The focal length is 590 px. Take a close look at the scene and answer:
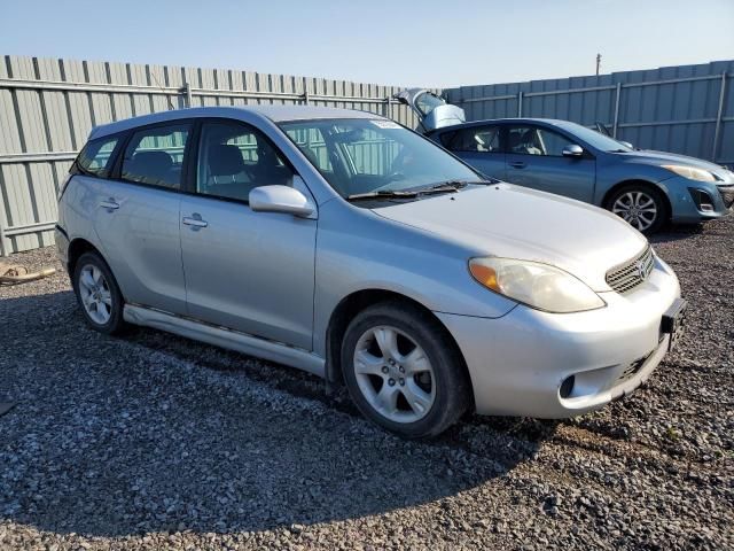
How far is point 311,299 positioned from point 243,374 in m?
1.03

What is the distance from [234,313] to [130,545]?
1.57m

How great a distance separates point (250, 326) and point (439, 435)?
1339mm

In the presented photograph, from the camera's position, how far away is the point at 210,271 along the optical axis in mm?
3758

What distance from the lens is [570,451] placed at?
2932 mm

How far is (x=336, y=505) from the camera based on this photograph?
2600 mm

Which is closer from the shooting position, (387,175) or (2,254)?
(387,175)

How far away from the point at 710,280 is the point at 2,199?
8.56m

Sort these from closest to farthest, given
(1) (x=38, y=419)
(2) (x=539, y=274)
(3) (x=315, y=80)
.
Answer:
(2) (x=539, y=274) → (1) (x=38, y=419) → (3) (x=315, y=80)

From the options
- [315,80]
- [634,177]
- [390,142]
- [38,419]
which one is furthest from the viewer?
[315,80]

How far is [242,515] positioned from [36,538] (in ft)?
2.75

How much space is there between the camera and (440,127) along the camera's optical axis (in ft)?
30.8

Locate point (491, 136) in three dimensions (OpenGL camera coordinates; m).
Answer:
(1.85, 2.08, -8.80)

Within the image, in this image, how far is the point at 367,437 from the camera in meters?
3.13

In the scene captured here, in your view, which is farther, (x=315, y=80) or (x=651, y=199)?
(x=315, y=80)

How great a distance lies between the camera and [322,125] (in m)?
3.94

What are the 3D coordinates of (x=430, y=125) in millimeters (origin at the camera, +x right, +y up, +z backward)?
(1090, 2563, -10117)

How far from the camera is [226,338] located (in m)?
3.83

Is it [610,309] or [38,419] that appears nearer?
[610,309]

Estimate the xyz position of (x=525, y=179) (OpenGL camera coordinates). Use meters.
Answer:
(2.26, 1.36, -8.39)

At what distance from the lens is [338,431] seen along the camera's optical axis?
3.20m

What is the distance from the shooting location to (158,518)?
2537 mm

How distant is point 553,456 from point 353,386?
1.08m
